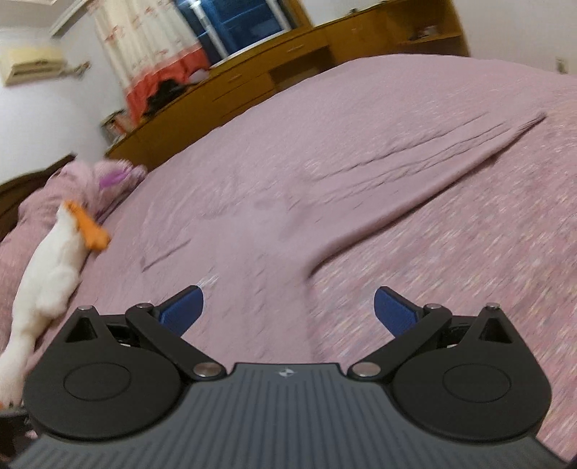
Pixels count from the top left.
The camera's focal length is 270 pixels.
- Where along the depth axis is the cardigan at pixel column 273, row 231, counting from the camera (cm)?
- 33.9cm.
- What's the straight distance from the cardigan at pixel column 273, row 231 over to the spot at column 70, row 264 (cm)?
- 83.7cm.
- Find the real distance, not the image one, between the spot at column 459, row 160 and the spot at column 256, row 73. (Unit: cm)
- 235.0cm.
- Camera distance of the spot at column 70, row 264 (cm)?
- 69.9cm.
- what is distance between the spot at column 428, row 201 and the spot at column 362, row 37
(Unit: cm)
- 250.3cm.
